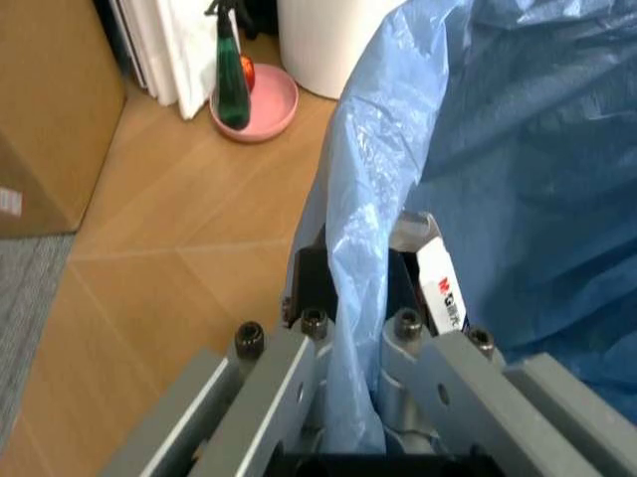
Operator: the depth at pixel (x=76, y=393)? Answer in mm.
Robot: 471 mm
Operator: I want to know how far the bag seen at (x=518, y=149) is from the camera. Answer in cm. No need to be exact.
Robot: 18 cm
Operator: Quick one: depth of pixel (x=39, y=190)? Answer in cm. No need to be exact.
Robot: 52 cm
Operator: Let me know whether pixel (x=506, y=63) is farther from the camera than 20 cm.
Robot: nope
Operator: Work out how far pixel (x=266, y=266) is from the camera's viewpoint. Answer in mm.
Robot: 583 mm
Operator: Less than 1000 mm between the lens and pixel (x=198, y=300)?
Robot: yep
